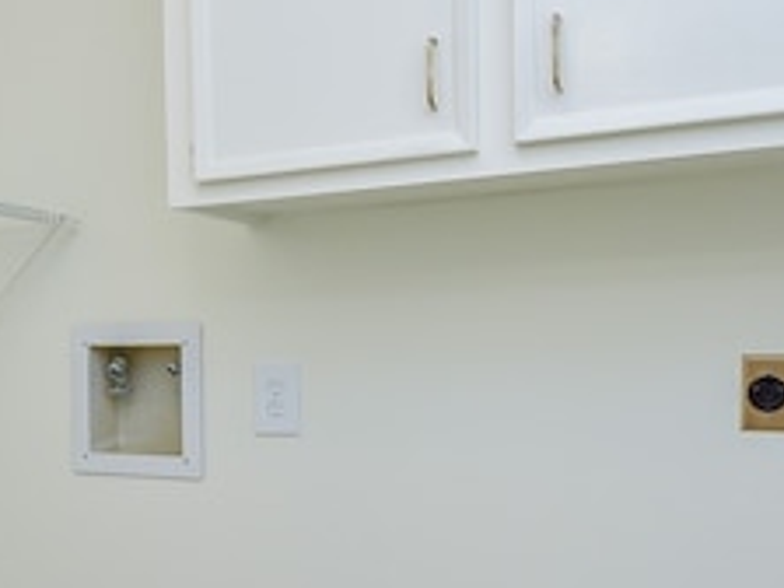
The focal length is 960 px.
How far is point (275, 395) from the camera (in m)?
1.754
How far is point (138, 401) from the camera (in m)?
1.941
